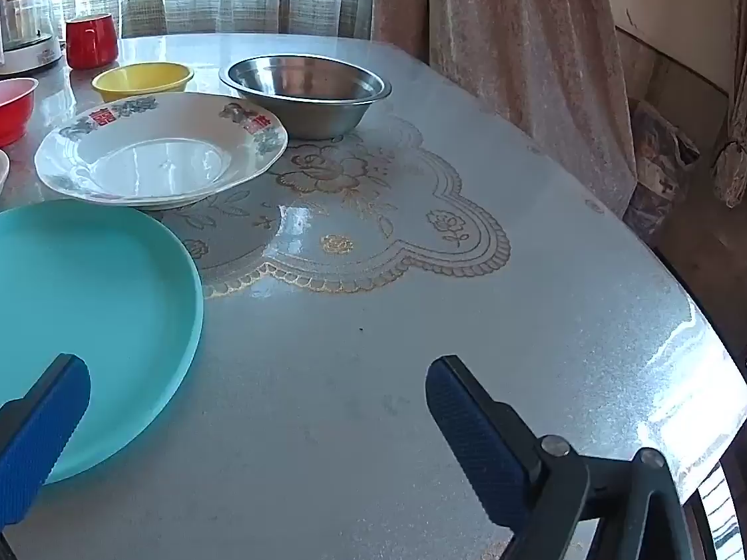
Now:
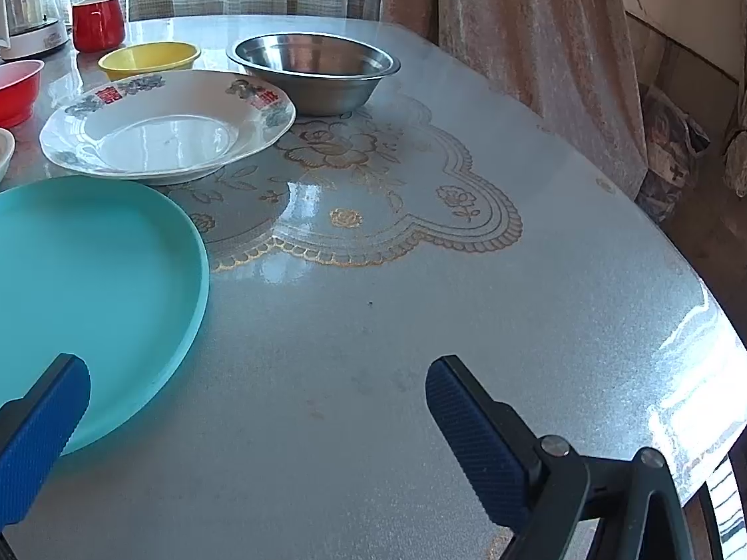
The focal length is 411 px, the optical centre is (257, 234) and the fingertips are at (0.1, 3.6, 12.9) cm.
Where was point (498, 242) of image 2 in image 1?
[486, 266]
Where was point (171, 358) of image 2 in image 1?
[167, 385]
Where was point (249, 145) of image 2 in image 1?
[242, 171]
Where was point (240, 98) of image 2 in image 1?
[233, 122]
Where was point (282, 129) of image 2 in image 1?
[274, 155]
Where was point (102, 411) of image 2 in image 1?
[100, 434]
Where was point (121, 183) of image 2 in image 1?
[114, 208]
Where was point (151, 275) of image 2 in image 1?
[145, 301]
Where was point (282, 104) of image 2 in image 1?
[274, 130]
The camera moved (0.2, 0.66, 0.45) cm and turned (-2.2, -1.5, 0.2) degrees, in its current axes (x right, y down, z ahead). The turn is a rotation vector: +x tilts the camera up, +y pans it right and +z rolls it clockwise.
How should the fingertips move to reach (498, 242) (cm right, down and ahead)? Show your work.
Match in image 1: (486, 266)
Lens distortion: too large to triangulate
Depth ≈ 24.2 cm
Right of the camera ≈ 16.2 cm
Down from the camera ≈ 0.5 cm
Offset = (right, down, depth) − fingertips = (16.2, 0.5, 24.2) − (0.1, 3.6, 12.9) = (16.1, -3.1, 11.3) cm
Would the fingertips close on that exact spot? no
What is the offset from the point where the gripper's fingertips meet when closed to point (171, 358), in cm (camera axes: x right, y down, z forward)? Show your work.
Match in image 1: (167, 385)
Lens distortion: small
Corrected for the turn = (167, 385) rotated by (2.2, 1.5, -0.2) degrees = (180, 367)
Parallax in x = 180 − 171 = 9 px, too small to triangulate
Depth ≈ 16.1 cm
Right of the camera ≈ -3.6 cm
Down from the camera ≈ 5.1 cm
Offset = (right, down, depth) − fingertips = (-3.6, 5.1, 16.1) − (0.1, 3.6, 12.9) = (-3.7, 1.5, 3.2) cm
Would the fingertips close on that exact spot? no
